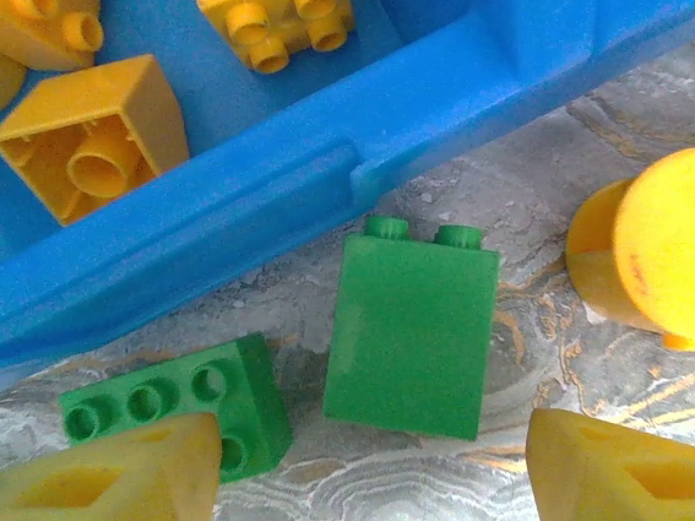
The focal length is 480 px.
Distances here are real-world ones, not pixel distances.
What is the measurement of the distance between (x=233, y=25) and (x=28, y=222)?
84mm

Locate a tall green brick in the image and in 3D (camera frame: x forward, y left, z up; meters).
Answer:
(410, 336), at (0.097, -0.013, -0.015)

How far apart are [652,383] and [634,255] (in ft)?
0.16

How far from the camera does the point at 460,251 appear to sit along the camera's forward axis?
9.5 cm

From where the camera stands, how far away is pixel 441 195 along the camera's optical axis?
12.8 cm

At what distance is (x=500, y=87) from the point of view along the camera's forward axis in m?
0.07

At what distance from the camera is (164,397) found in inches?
4.48

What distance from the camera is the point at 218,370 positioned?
0.11 m

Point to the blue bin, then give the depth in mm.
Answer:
[273,196], 77 mm

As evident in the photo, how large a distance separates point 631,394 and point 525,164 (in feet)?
0.21

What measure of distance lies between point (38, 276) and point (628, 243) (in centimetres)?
10.7

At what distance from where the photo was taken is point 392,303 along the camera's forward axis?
9.7cm

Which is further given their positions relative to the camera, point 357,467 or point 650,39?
point 357,467

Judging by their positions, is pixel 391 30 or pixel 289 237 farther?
pixel 391 30

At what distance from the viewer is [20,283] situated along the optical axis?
8.0cm

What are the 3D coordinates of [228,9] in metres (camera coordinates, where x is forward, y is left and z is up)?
(0.104, 0.026, 0.054)

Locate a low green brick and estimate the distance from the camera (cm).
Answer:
(168,396), 11.5 cm

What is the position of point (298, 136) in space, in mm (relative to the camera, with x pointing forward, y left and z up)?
(75, 8, 19)

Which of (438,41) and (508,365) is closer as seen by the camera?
(438,41)

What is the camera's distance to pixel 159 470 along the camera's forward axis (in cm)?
7.0
